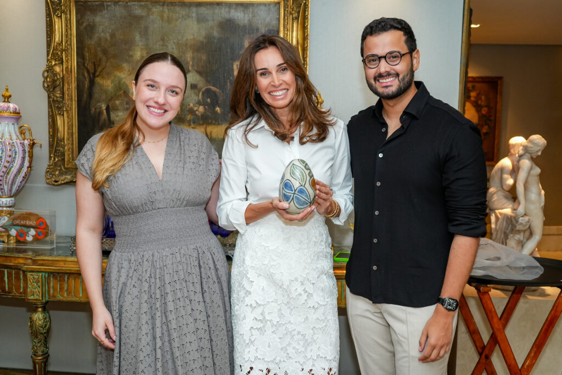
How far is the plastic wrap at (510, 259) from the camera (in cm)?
214.6
